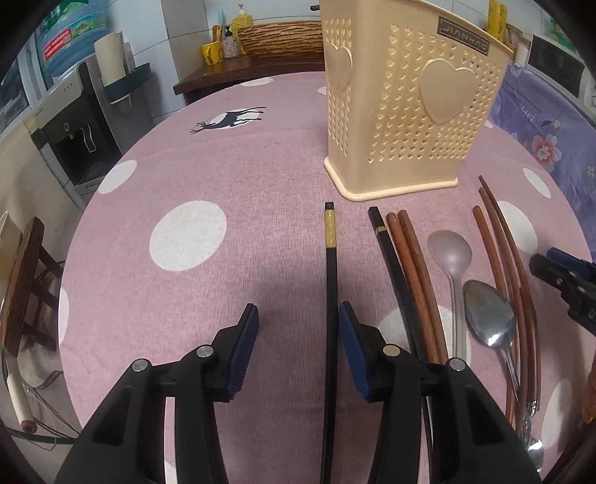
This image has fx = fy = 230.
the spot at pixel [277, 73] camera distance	53 centimetres.
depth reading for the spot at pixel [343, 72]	10 centimetres.
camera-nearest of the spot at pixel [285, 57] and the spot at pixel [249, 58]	The spot at pixel [285, 57].
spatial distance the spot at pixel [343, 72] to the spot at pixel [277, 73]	60 centimetres.
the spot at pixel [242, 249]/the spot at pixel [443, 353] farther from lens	The spot at pixel [242, 249].
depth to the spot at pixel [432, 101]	10 centimetres.
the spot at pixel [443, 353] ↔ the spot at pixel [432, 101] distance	15 centimetres.
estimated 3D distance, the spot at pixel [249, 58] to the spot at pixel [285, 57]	21 centimetres.
